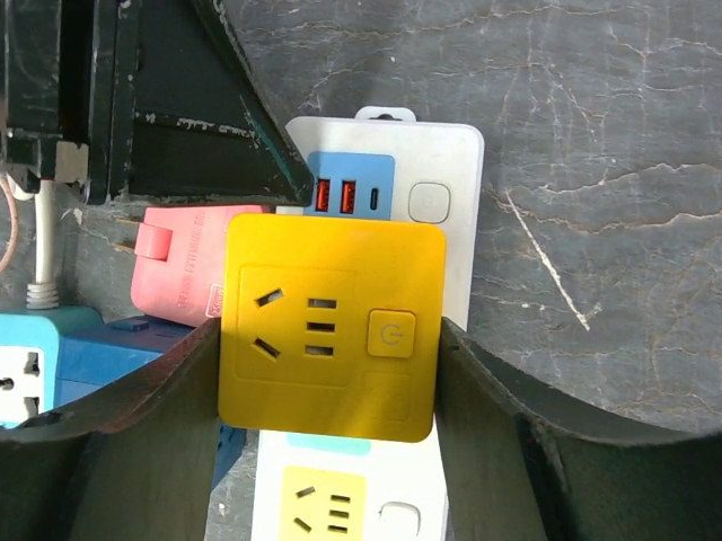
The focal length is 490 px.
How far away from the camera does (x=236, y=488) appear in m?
0.228

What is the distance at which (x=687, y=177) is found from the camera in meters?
0.206

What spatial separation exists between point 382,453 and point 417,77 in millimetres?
158

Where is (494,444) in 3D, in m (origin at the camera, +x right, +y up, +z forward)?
(0.024, -0.032, 0.089)

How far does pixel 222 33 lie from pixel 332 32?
9.1cm

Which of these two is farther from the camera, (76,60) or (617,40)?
(617,40)

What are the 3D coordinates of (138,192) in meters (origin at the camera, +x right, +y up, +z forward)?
(-0.061, 0.022, 0.131)

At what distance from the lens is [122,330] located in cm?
19.3

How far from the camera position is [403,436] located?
129 mm

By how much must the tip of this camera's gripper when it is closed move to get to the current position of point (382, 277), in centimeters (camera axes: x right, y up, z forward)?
(1.5, 1.5, -2.2)

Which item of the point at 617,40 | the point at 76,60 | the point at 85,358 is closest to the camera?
the point at 76,60

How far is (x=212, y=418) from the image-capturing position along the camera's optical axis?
0.123m

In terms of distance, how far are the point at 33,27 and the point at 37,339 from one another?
0.148 meters

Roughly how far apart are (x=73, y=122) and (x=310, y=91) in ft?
0.403

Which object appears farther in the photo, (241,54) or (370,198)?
(370,198)

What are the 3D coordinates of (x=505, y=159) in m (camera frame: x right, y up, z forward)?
(0.062, 0.048, 0.212)

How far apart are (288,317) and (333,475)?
9.3cm

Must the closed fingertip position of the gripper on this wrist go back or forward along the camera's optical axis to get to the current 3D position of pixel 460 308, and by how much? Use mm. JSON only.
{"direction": "forward", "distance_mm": 37}

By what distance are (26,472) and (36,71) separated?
9.2 centimetres

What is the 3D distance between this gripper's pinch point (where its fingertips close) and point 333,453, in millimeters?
69

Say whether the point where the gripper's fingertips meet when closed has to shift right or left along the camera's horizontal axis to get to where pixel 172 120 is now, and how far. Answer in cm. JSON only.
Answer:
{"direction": "left", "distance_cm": 4.4}

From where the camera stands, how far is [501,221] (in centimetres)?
21.3

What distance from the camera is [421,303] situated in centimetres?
12.7

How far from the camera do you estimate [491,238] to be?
214 mm

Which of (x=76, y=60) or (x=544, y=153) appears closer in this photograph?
(x=76, y=60)

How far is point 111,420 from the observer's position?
0.236ft

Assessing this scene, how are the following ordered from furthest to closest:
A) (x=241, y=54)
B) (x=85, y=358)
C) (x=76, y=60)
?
(x=85, y=358), (x=241, y=54), (x=76, y=60)
